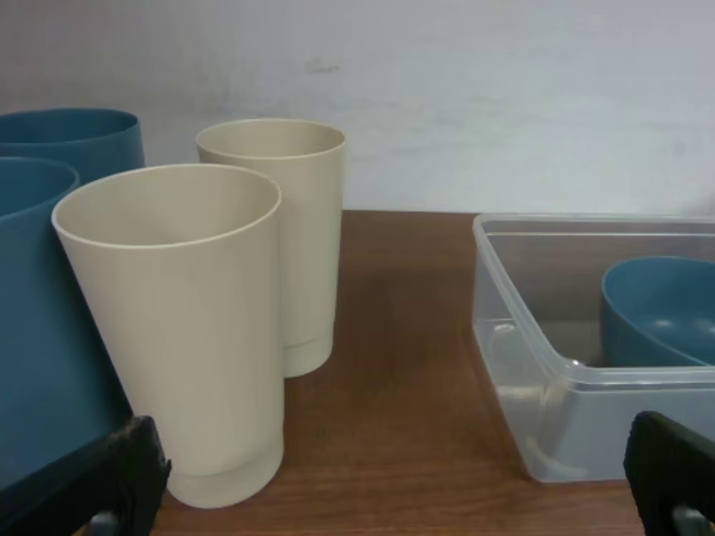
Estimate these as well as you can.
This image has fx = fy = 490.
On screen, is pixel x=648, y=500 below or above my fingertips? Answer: below
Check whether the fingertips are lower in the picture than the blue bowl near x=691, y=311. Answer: yep
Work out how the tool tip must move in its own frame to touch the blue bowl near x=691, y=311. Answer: 247 millimetres to the right, then 139 millimetres down, then 279 millimetres forward
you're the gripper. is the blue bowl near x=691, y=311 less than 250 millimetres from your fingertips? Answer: nope
